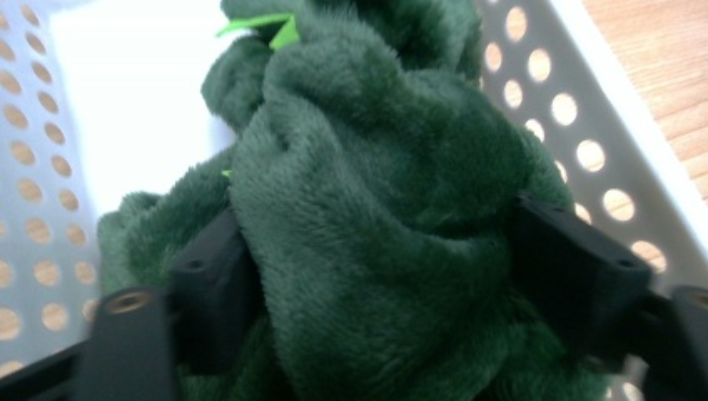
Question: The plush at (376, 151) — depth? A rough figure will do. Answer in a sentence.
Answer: It's roughly 8 cm from the lens.

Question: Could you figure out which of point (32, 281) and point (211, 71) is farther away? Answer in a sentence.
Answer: Point (211, 71) is the farther one.

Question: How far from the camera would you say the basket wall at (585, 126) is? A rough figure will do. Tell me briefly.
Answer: Around 9 cm.

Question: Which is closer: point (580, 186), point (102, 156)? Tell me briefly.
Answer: Should be point (580, 186).

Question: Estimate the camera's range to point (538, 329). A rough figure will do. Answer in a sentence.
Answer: Point (538, 329) sits about 8 cm away.

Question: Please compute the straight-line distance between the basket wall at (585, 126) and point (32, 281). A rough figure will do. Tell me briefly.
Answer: Close to 16 cm.

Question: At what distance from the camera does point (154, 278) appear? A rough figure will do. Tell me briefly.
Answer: Roughly 9 cm from the viewpoint.

